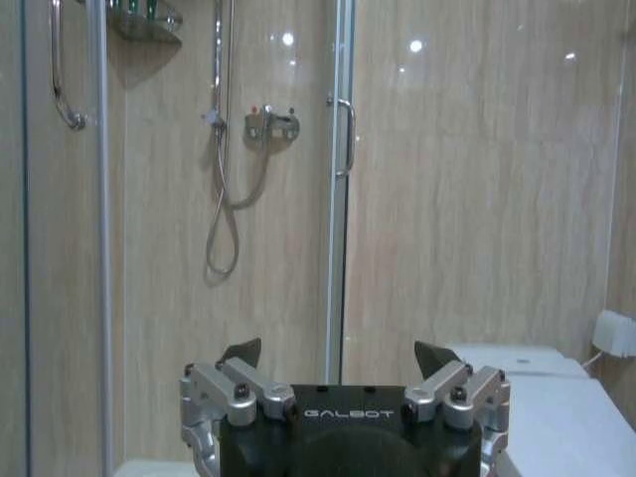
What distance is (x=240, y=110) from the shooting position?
1280 mm

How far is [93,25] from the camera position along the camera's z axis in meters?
0.516

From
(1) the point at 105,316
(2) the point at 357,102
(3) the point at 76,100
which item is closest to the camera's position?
(3) the point at 76,100

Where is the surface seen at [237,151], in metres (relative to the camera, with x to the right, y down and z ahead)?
(-0.338, -0.269, 1.281)

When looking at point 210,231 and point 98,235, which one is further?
point 210,231

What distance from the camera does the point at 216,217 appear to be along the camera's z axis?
50.55 inches

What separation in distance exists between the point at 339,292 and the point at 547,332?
98.0 centimetres

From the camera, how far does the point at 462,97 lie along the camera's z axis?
1.292 metres

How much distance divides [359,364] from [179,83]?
3.581 feet

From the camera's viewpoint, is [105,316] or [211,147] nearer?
[105,316]

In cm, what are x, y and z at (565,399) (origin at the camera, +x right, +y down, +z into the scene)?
(71.6, 34.8, 95.1)

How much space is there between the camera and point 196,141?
1.275 metres

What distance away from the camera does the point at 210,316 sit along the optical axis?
4.224ft

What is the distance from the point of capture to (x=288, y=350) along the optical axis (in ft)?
4.255

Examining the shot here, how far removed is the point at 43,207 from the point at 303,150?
2.930ft

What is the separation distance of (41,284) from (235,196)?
0.795 metres

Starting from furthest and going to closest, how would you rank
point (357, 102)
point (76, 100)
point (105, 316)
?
point (357, 102) > point (105, 316) > point (76, 100)

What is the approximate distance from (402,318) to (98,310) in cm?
104.9

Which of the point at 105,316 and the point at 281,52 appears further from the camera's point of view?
the point at 281,52

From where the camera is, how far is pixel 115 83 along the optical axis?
3.877 ft

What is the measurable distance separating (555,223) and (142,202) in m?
1.657

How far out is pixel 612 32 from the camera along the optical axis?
4.201 feet

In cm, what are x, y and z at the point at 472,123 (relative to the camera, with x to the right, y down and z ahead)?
(60.0, -35.7, 129.9)
